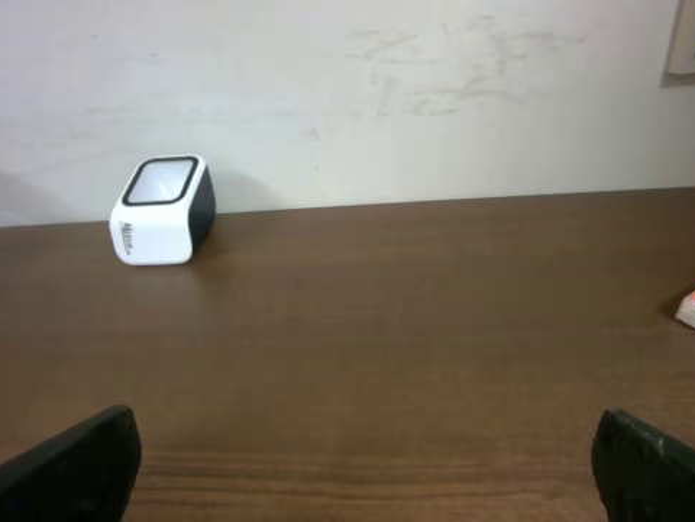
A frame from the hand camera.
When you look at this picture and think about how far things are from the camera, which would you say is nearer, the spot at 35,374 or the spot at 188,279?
The spot at 35,374, I think.

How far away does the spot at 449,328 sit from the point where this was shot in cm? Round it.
Roughly 39 cm from the viewpoint.

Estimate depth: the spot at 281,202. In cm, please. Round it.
The depth is 65 cm.

